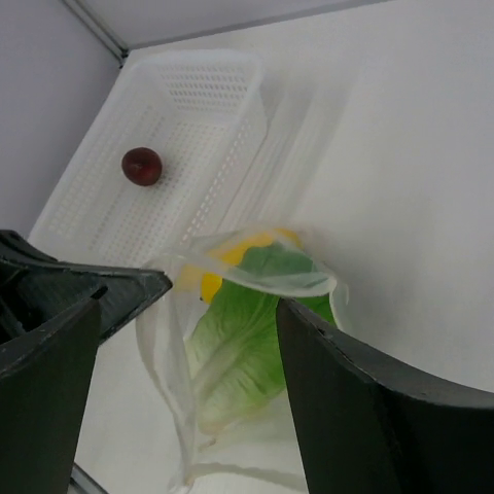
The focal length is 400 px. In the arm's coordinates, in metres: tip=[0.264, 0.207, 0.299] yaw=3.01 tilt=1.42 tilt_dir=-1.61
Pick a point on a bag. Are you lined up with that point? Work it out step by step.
Bag: pixel (242, 378)
Going straight down, the gripper lands at: (361, 406)
Offset right in the picture ≈ -0.076 m
Offset up in the picture ≈ 0.018 m
Picture right, in the arm's axes = (cos(yaw), sin(yaw)) = (cos(3.01), sin(3.01)) = (-0.991, 0.131)
Picture up, in the arm's axes = (-sin(yaw), cos(yaw)) = (-0.131, -0.991)
Move = offset right × picture right + offset up × picture up = -0.076 × (-0.991, 0.131) + 0.018 × (-0.131, -0.991) = (0.073, -0.028) m
New position = tip + move = (0.264, 0.207) + (0.073, -0.028) = (0.337, 0.179) m
Distance to move = √(0.073² + (-0.028)²) = 0.078 m
Lined up (within 0.02 m)? 0.078 ≥ 0.02, so no
